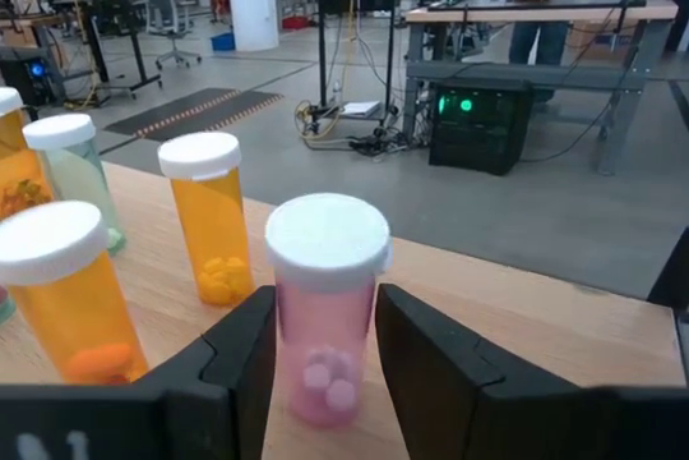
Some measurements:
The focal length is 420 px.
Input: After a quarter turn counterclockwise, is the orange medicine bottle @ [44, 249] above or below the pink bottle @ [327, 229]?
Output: below
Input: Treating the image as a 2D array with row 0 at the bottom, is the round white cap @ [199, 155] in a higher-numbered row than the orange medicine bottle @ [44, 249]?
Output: yes
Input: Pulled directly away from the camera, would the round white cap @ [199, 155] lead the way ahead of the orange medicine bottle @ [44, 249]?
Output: yes
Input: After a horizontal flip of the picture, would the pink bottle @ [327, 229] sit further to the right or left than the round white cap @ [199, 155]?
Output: left
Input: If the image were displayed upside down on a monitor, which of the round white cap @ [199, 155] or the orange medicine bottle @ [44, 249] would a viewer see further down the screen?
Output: the round white cap
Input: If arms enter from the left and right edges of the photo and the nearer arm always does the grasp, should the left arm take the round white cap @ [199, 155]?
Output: yes
